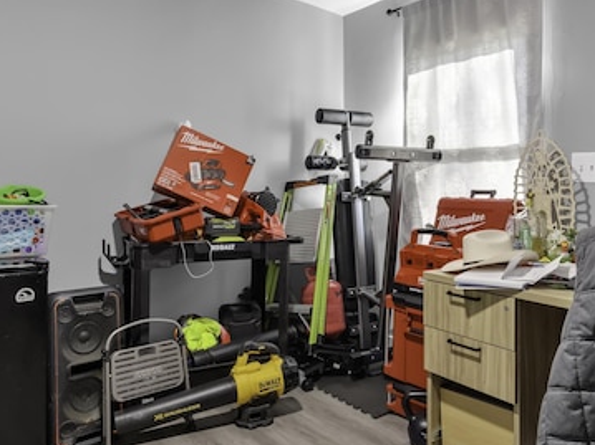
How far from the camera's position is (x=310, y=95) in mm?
3635

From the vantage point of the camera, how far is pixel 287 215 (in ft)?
11.5

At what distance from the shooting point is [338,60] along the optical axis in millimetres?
3780

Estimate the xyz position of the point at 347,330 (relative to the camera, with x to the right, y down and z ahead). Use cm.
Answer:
(31, 65, 323)

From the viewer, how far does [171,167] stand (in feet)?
9.74

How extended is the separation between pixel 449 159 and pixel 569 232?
89 centimetres

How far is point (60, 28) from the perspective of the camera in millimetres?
2621

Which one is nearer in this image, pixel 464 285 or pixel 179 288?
pixel 464 285

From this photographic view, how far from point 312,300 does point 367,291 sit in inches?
13.5

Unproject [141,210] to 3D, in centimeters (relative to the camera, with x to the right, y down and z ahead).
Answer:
(-82, -7, 272)

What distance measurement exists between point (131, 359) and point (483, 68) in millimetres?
2318

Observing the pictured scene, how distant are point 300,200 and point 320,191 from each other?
208mm

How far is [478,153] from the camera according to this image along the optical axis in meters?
2.81

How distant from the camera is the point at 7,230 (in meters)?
2.22

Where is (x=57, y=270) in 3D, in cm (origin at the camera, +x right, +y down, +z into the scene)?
(-123, 24, 270)

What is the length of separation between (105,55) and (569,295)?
2512 mm

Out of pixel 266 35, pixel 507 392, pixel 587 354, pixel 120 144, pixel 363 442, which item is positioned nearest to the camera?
pixel 587 354

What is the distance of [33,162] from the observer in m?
2.60

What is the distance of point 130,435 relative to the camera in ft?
7.73

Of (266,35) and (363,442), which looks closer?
(363,442)

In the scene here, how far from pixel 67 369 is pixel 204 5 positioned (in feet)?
7.13

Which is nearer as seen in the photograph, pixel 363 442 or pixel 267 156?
pixel 363 442

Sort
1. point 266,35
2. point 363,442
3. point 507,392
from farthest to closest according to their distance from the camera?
1. point 266,35
2. point 363,442
3. point 507,392
